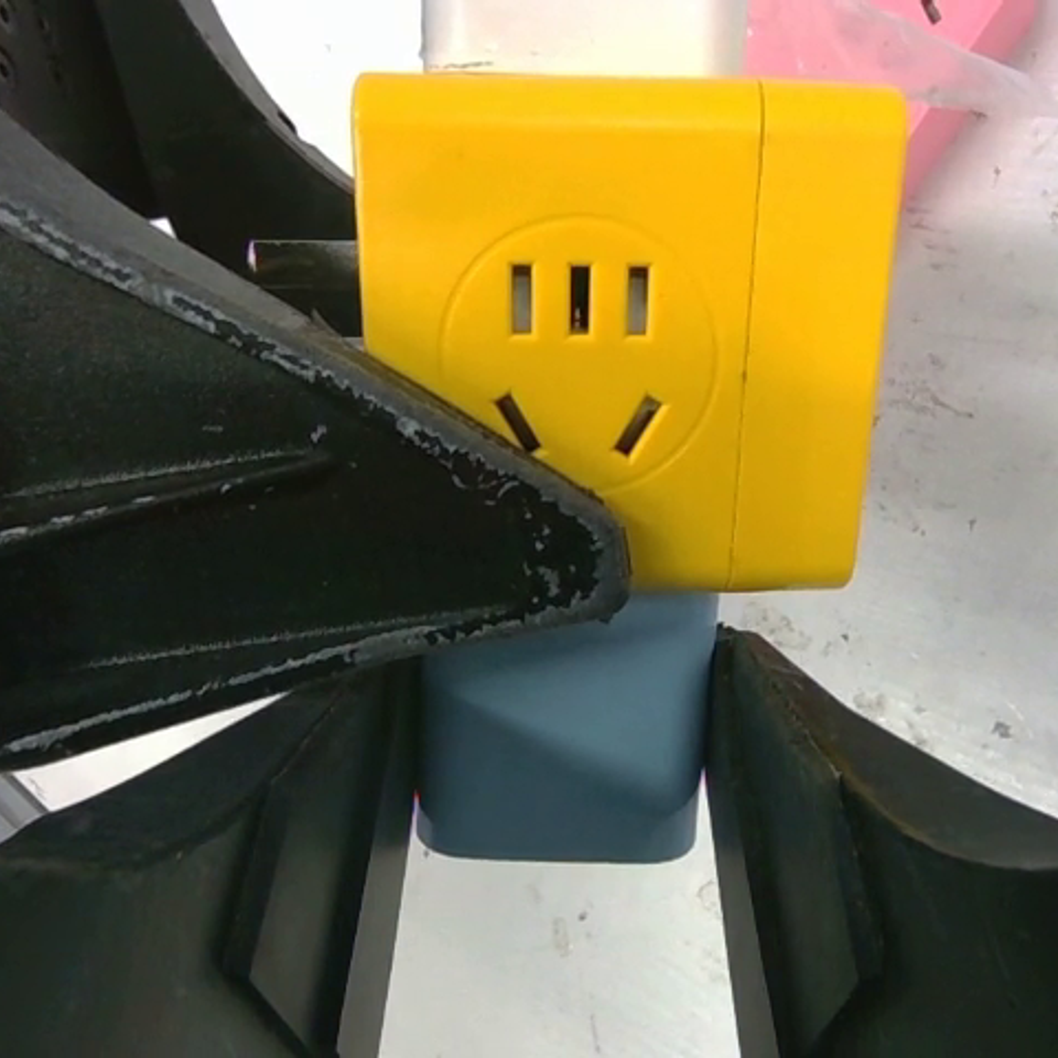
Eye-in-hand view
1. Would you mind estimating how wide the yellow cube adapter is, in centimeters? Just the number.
5.6
